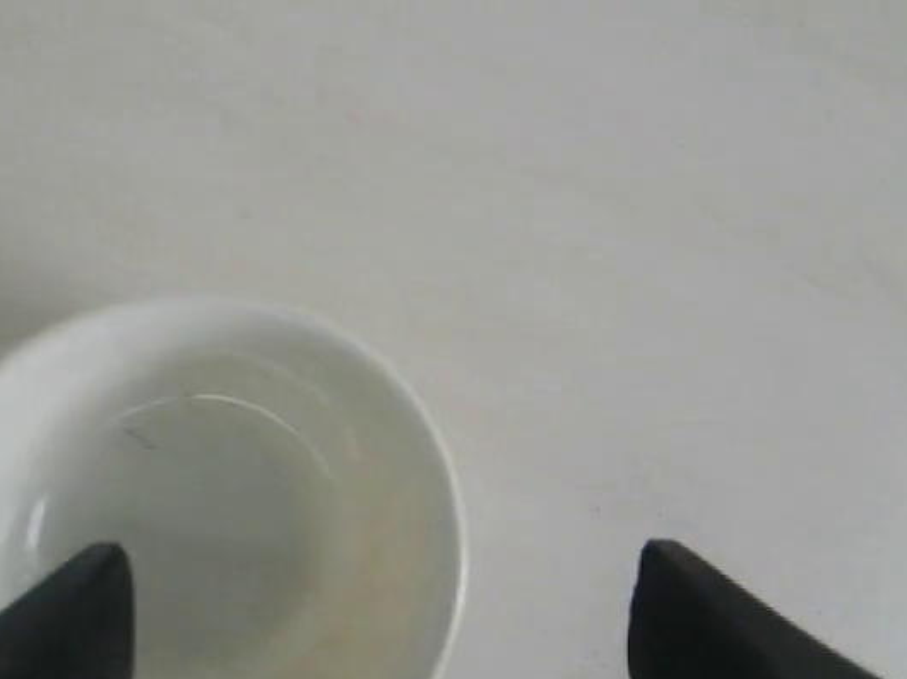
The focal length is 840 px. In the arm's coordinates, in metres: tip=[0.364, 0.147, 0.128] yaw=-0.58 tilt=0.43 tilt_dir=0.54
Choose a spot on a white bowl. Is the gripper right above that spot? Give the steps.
White bowl: at (269, 478)
Going straight down, the gripper lands at: (297, 496)
Offset right in the image ≈ -0.008 m
Offset up in the image ≈ 0.004 m
Image right, in the arm's axes = (cos(yaw), sin(yaw)) = (cos(-0.58), sin(-0.58)) = (0.836, -0.548)
Image up, in the arm's axes = (-sin(yaw), cos(yaw)) = (0.548, 0.836)
Move = offset right × image right + offset up × image up = -0.008 × (0.836, -0.548) + 0.004 × (0.548, 0.836) = (-0.004, 0.008) m
Goal = tip + move = (0.364, 0.147) + (-0.004, 0.008) = (0.360, 0.155) m
Length of the move = √((-0.004)² + 0.008²) = 0.009 m
Lined up (within 0.02 m)? 0.009 < 0.02, so yes
